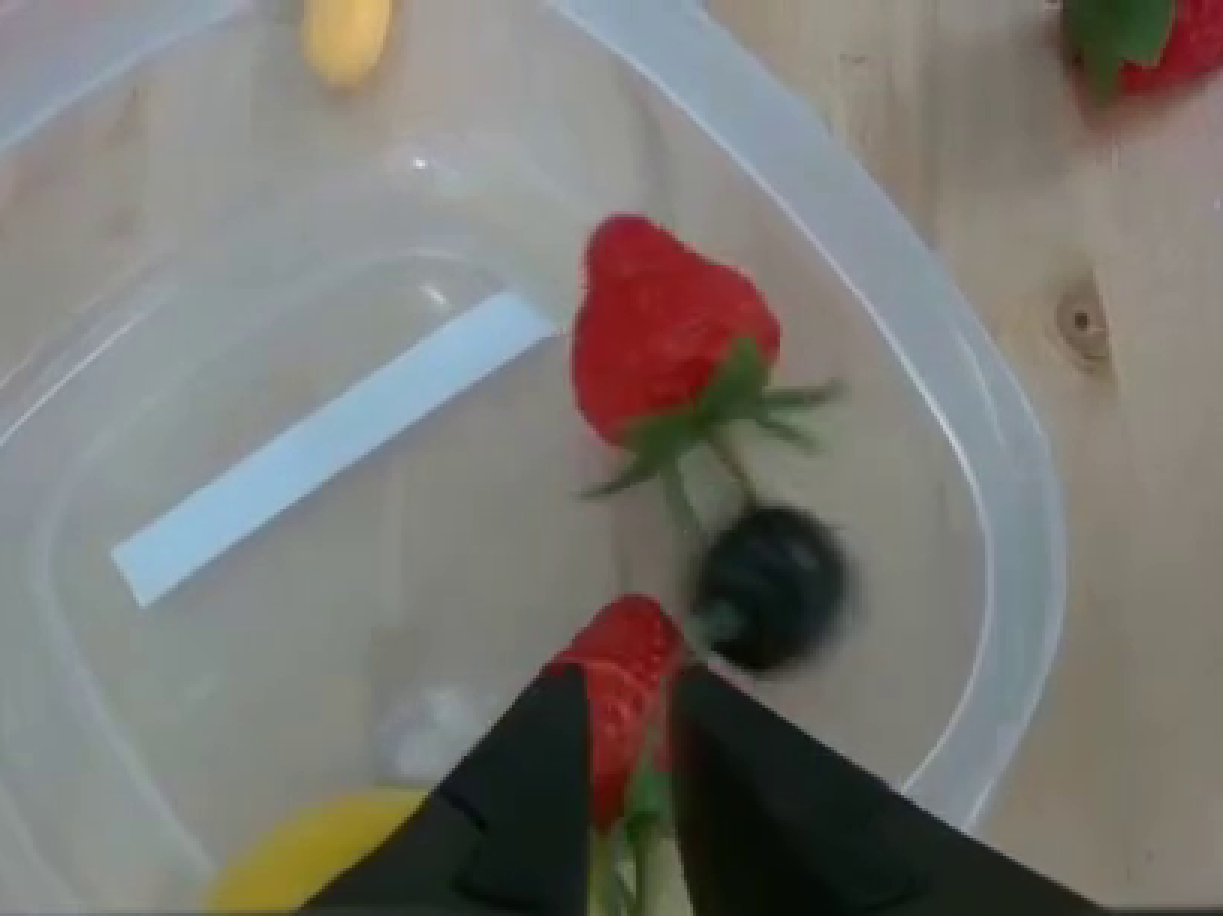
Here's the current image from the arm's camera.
* **width (the dark berry at (775, 574)):** 25 mm
* **the dark berry at (775, 574) distance to camera:** 143 mm
* **depth at the strawberry at (1149, 46):** 164 mm
